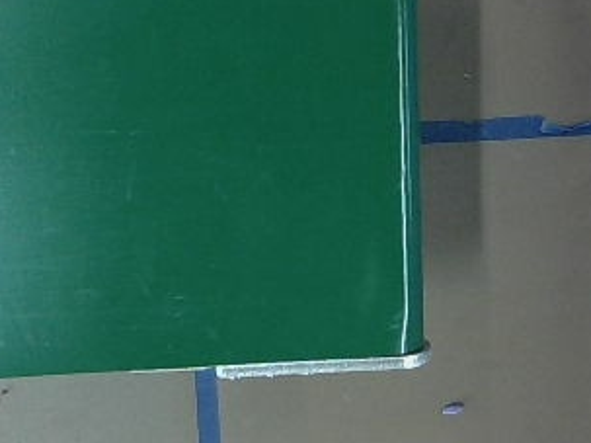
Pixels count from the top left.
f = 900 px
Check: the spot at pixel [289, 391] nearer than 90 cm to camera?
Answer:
Yes
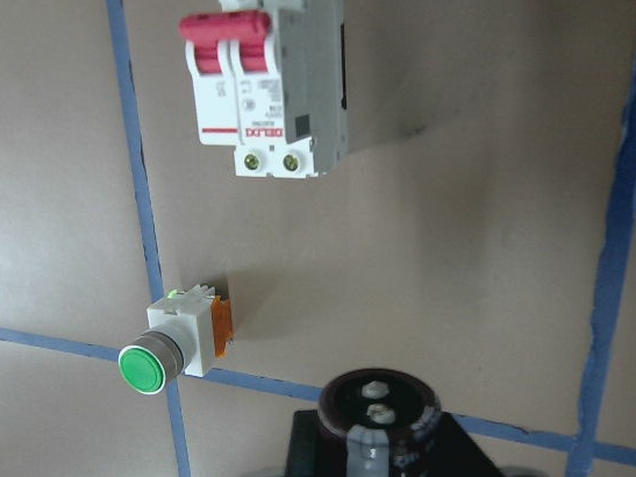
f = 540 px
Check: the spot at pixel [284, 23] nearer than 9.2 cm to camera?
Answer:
No
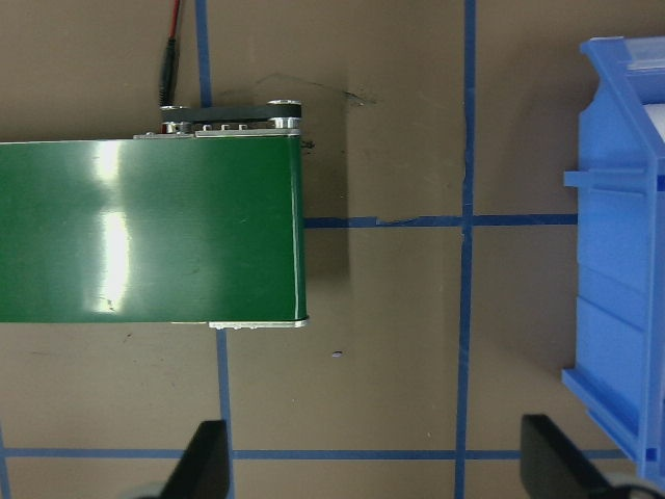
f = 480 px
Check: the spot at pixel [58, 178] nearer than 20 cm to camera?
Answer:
No
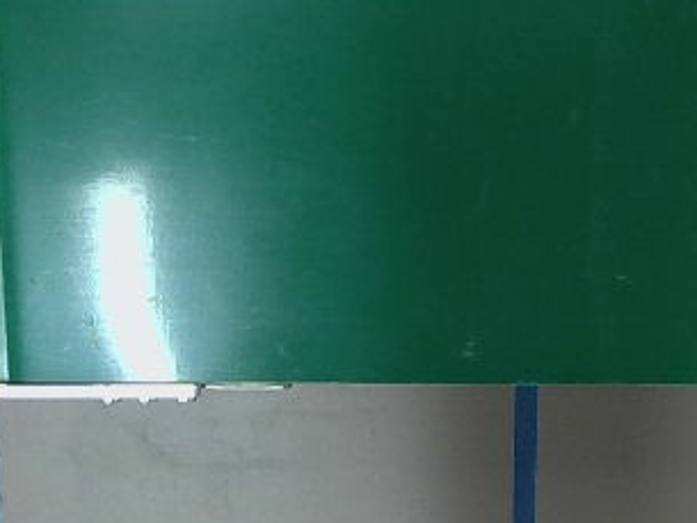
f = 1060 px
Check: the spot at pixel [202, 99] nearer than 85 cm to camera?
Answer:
Yes
